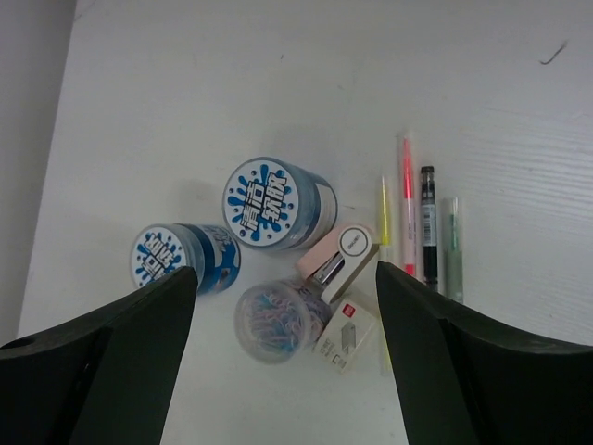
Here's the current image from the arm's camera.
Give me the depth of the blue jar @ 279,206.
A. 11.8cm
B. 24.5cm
B
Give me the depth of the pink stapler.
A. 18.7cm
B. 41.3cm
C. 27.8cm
C
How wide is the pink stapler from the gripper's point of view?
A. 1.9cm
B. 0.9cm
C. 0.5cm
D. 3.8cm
D
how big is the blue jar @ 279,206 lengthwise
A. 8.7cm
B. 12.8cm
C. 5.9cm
A
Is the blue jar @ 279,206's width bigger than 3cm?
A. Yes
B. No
A
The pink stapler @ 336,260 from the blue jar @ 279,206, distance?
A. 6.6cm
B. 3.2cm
A
